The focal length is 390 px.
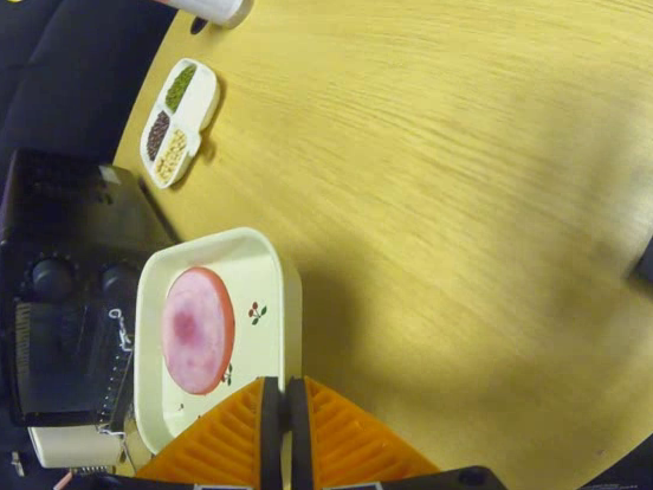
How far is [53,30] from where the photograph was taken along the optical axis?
498mm

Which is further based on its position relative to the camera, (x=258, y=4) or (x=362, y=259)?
(x=258, y=4)

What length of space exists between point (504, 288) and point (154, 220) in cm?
34.1

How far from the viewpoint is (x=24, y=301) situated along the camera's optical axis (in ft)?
0.865

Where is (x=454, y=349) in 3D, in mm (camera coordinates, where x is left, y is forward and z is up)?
(-72, 199, -66)

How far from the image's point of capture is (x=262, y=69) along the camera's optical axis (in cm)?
32.8

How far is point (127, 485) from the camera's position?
62 mm

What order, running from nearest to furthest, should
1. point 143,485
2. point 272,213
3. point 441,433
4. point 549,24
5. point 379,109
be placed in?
point 143,485 < point 549,24 < point 441,433 < point 379,109 < point 272,213

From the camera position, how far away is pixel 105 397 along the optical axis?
407mm

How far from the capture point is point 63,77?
564 millimetres

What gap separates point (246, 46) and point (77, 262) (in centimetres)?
29.6

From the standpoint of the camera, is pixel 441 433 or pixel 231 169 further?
pixel 231 169

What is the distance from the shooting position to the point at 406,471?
3.28 inches

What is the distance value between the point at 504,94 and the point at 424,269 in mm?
122

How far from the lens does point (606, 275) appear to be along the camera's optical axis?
0.147 m

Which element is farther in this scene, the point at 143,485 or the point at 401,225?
the point at 401,225

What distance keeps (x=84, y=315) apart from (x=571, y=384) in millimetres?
394

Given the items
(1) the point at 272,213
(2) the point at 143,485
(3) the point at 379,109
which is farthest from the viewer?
(1) the point at 272,213

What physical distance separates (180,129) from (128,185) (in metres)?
0.108

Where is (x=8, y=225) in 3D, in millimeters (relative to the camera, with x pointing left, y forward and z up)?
(257, 238, 15)

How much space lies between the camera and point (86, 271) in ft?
0.956

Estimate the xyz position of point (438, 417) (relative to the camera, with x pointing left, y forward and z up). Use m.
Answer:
(-0.068, 0.200, -0.115)

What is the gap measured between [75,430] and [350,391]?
496 millimetres
